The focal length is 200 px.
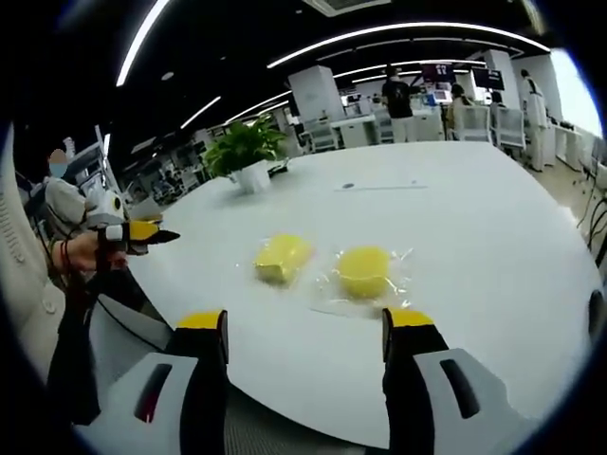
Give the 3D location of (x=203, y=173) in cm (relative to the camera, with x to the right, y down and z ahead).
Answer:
(-292.7, -145.8, 514.7)

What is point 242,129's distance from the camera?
748 mm

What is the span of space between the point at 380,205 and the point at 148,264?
2.816ft

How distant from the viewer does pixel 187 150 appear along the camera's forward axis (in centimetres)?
506.7

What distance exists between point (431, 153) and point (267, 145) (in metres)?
0.724

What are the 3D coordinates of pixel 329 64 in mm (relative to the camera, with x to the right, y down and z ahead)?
(723, -4628, 4420)

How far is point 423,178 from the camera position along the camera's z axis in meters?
0.527

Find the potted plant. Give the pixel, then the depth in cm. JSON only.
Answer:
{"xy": [247, 152], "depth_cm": 77.9}

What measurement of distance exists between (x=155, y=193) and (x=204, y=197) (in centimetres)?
507.3

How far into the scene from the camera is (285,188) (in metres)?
0.815

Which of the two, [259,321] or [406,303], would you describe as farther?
[259,321]

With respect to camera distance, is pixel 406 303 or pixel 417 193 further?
pixel 417 193

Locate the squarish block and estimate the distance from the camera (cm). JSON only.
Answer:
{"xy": [282, 259], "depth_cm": 34.8}

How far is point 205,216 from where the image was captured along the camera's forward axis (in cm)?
86.0

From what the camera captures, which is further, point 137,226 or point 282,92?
point 282,92

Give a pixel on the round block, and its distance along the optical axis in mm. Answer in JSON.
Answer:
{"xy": [365, 271], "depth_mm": 265}

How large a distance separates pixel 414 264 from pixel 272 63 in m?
4.857

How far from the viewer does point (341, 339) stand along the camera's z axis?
0.732 feet

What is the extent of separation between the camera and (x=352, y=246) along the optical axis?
1.237 feet

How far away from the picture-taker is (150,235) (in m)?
0.233
